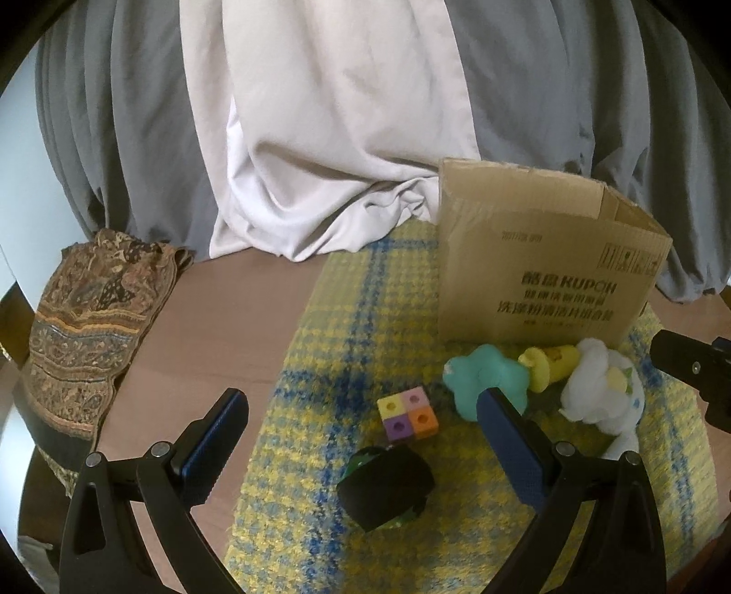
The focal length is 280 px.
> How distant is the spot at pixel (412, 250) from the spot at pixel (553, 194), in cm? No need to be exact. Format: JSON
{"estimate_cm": 23}
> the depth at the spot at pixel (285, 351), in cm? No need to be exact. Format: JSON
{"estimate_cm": 31}
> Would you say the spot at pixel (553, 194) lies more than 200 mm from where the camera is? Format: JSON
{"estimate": true}
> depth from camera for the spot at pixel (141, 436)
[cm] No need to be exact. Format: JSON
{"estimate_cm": 23}
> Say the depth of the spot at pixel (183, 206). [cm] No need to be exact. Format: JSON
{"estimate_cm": 52}
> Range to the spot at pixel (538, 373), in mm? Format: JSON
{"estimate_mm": 208}
